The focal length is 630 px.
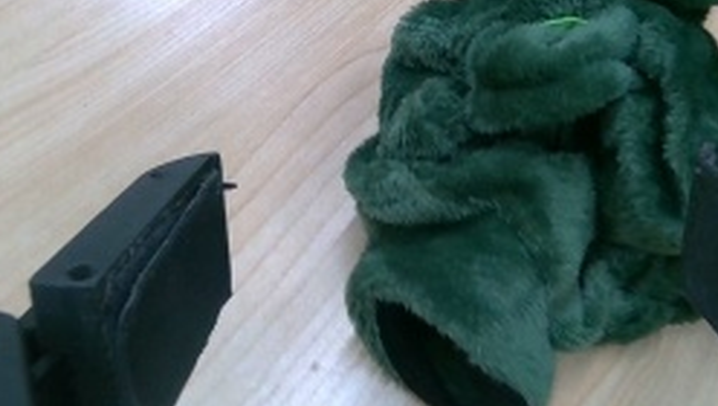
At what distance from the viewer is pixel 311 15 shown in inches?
10.54

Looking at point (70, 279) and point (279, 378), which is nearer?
point (70, 279)

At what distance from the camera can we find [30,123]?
0.789 ft

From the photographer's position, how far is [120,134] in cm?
23.7

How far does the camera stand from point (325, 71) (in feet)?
0.828

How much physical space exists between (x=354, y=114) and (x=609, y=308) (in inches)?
4.52

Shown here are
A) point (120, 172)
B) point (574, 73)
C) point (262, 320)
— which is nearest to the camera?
point (574, 73)

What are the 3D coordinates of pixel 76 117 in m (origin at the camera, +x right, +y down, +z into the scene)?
(-0.107, -0.033, 0.241)

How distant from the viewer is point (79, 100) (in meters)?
0.245

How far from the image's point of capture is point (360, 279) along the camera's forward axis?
173 mm

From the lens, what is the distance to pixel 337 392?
19.0 cm

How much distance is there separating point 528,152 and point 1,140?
19.1cm

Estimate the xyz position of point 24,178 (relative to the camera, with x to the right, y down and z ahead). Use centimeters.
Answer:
(-11.8, -0.9, 22.8)

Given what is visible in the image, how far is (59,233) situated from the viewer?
0.713 ft

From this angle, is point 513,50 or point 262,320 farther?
point 262,320

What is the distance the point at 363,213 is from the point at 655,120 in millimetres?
87

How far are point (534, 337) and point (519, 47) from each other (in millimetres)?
74
